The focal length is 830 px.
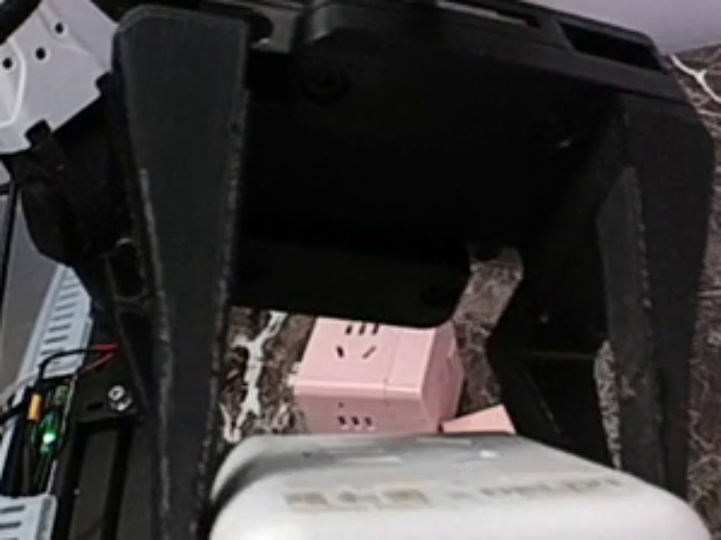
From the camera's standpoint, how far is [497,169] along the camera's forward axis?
0.15 m

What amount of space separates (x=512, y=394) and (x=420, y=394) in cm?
18.4

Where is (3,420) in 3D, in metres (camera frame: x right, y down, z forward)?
(-0.218, 0.092, 0.469)

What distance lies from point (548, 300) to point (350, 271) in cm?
3.8

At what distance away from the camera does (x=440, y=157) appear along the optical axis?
0.469 feet

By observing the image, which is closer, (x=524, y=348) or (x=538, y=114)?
(x=538, y=114)

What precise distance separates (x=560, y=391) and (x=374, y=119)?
6.1cm

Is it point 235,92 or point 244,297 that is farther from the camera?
point 244,297

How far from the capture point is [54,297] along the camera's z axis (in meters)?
0.55

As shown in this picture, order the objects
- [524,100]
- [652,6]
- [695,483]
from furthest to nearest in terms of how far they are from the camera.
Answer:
[652,6]
[695,483]
[524,100]

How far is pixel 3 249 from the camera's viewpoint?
0.53 m

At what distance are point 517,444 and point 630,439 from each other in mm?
17

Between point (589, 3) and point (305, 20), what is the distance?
56.2cm

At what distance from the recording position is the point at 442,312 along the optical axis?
169 millimetres

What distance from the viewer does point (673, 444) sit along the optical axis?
10.8 cm

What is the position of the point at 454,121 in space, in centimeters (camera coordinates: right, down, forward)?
(1.6, -2.5, 13.7)

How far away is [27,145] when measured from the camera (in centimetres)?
39.4

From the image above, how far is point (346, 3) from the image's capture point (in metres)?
0.13

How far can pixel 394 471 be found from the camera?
3.78 inches

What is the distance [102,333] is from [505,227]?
1.309 ft

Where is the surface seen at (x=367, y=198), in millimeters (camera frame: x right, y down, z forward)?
(1, -13, 152)

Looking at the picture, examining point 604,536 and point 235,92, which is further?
point 235,92

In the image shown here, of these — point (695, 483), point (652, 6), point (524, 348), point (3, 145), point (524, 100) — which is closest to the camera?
point (524, 100)
